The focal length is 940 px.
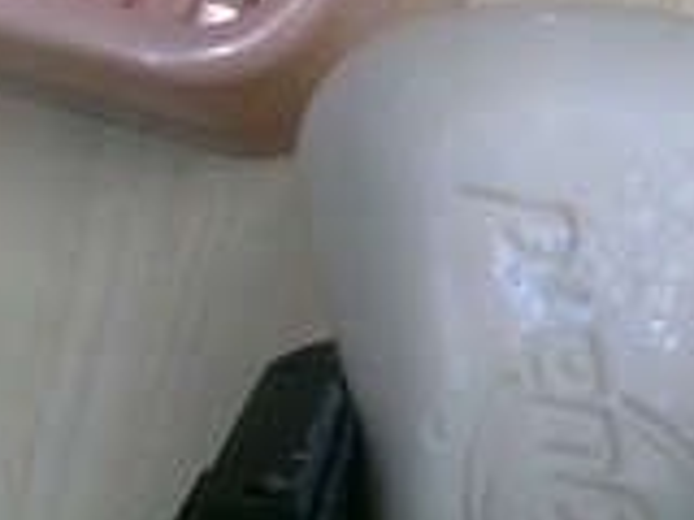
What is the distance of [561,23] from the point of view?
7.9cm

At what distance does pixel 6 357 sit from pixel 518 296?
0.107 meters

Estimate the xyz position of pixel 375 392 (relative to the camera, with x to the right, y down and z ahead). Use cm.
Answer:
(0.2, 1.1, 7.5)

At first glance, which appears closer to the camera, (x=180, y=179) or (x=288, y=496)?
(x=288, y=496)

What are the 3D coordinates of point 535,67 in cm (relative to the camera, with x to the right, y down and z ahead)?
(1.5, -1.5, 7.5)

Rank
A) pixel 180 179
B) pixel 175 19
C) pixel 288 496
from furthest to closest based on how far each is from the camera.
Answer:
pixel 180 179
pixel 175 19
pixel 288 496

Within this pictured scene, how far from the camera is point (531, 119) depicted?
0.238 ft

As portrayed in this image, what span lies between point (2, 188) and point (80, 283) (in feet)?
0.064

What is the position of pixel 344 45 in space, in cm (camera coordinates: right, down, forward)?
(0.0, -2.9, 13.2)

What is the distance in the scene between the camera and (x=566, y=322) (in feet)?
0.228

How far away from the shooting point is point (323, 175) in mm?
81

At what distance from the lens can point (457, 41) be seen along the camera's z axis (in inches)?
3.11

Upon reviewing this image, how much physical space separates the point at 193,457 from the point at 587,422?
0.093 meters

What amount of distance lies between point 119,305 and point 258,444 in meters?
0.083

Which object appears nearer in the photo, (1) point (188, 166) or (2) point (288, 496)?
(2) point (288, 496)

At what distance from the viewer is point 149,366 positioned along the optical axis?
0.497 feet

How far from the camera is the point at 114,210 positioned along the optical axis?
0.155 metres

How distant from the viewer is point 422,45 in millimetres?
81

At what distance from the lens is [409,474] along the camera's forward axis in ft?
0.235

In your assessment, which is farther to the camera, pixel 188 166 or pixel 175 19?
pixel 188 166

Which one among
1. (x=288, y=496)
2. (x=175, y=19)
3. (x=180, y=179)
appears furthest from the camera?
(x=180, y=179)

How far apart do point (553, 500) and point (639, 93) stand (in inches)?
1.27
